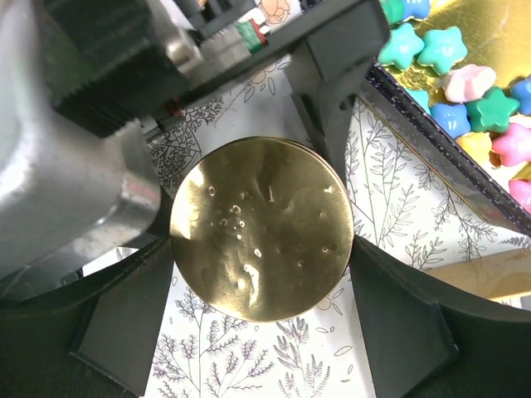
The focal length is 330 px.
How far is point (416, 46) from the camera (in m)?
0.169
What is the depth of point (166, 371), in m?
0.232
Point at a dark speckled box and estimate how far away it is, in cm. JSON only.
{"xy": [384, 95], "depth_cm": 14.8}
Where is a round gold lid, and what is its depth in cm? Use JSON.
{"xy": [262, 225], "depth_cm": 13.9}
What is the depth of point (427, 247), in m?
0.198
